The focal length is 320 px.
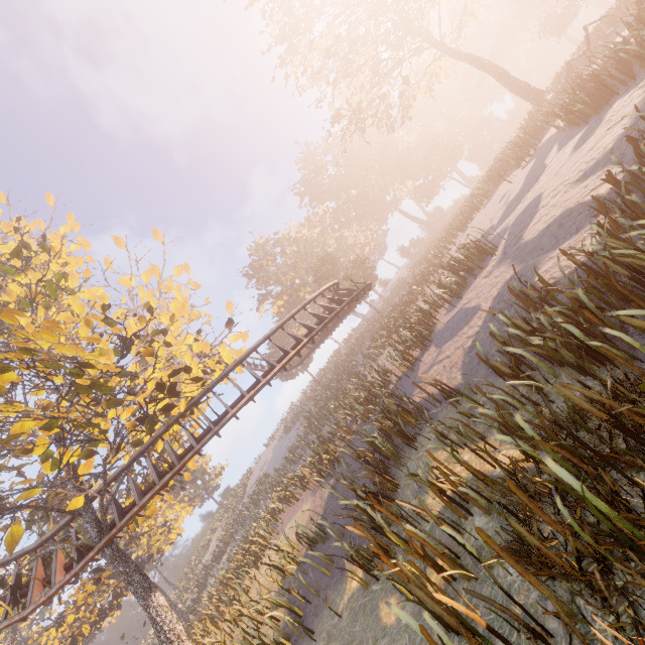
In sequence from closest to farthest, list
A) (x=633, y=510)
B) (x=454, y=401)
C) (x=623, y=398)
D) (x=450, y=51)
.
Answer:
(x=633, y=510) → (x=623, y=398) → (x=454, y=401) → (x=450, y=51)

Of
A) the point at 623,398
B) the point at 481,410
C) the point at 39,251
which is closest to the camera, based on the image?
the point at 623,398

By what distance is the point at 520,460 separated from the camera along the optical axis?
4902 millimetres

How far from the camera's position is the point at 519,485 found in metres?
4.79

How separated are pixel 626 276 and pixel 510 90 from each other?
26.7 m

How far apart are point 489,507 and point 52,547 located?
14987 millimetres

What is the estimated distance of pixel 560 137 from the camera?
15039 mm

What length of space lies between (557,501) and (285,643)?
8.80 metres

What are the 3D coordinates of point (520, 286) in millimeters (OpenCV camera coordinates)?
(5781, -1044, 9414)

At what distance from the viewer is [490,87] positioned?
66625 mm

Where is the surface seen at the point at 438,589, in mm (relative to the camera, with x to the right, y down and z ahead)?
(1626, 3723, 4504)

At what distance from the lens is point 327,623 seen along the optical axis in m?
7.64

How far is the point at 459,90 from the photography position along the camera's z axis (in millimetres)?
66750

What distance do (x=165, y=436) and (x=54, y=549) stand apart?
18.7ft

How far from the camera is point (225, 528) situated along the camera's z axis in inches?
1706

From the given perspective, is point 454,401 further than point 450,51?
No

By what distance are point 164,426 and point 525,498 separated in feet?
44.7

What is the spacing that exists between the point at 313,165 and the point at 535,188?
209 feet

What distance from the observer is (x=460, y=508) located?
19.7 feet

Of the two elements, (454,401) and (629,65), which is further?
(629,65)

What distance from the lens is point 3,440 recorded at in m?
8.05

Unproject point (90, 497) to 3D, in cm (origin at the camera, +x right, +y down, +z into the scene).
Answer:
(-901, 678, 1251)
